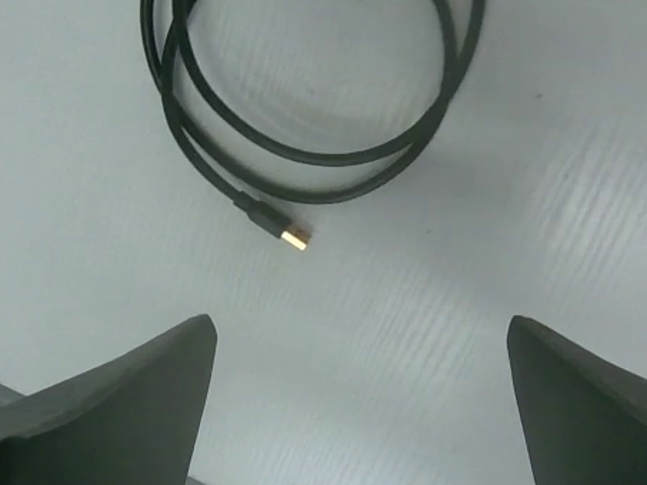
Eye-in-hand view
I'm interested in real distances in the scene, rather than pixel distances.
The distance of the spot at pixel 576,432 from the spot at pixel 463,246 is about 16 cm.
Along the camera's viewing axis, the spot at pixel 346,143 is 26 cm out.
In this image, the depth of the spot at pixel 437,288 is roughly 26 cm.
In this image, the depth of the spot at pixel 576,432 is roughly 10 cm.
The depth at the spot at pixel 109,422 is 9 cm.
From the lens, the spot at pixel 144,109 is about 28 cm away.
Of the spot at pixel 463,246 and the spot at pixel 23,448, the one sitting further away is the spot at pixel 463,246.
